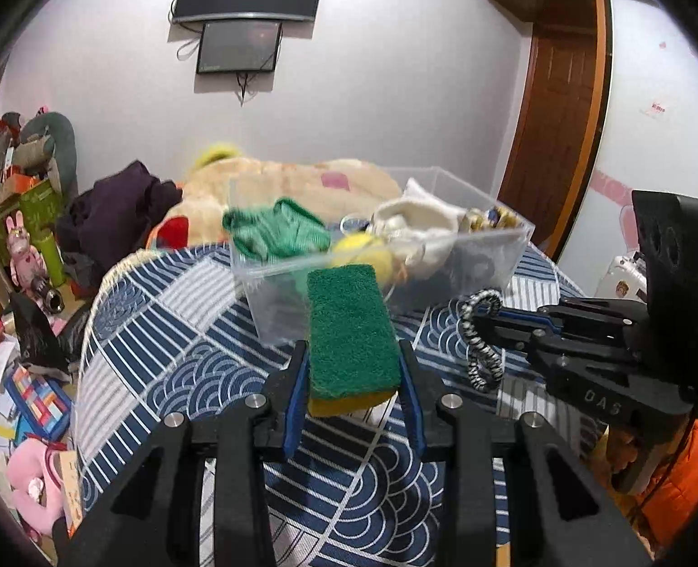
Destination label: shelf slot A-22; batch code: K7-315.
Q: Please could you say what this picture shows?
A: It shows a robot gripper holding a sponge over a cloth-covered table with a clear bin of assorted items, in a cluttered room.
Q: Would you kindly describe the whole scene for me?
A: A gripper holds a green and yellow sponge above a table covered with a blue and white patterned cloth. A clear plastic bin holding a green cloth, a white cloth and other items sits on the table, with another gripper holding a black and white twisted object at the right. Around the table are a cluttered pile of belongings on the left, a pale wall with a dark screen, and a brown door.
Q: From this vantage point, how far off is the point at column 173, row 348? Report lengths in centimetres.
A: 17.9 cm.
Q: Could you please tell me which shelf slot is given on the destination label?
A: The shelf slot on the label is A-22.
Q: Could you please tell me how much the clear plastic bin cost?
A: Can't tell from the photo.
